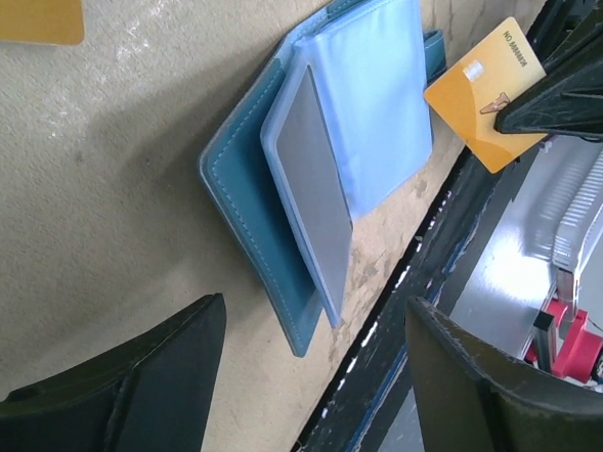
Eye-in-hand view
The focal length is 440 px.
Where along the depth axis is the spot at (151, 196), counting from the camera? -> I'd estimate 14.8 cm.
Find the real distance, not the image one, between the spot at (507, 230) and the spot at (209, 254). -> 36.4 cm or so.
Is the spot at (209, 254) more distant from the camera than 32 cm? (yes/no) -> No.
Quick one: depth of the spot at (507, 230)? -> About 43.9 cm.
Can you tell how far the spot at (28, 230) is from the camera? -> Depth: 12.5 cm.
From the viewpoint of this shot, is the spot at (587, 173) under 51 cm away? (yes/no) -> No.
